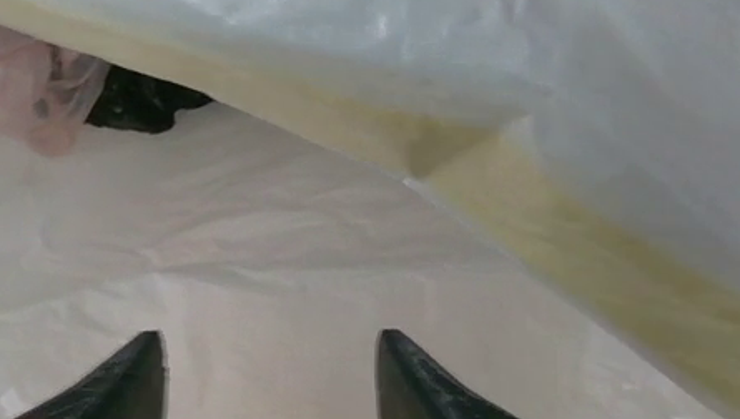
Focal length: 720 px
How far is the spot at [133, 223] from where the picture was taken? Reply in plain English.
From the viewpoint of this photo, the spot at [133, 223] is 8.0 inches away.
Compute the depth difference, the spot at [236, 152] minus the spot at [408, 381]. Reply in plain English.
The range offset of the spot at [236, 152] beyond the spot at [408, 381] is 3.9 inches.
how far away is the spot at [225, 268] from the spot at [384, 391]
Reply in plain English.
The 3D distance between the spot at [384, 391] and the spot at [225, 268] comes to 3.2 inches.
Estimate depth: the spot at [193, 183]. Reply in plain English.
The spot at [193, 183] is at a depth of 8.2 inches.
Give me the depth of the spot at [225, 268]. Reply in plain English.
Along the camera's viewing axis, the spot at [225, 268] is 7.9 inches out.
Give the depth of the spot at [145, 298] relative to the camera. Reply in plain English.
Seen from the camera, the spot at [145, 298] lies at a depth of 7.7 inches.
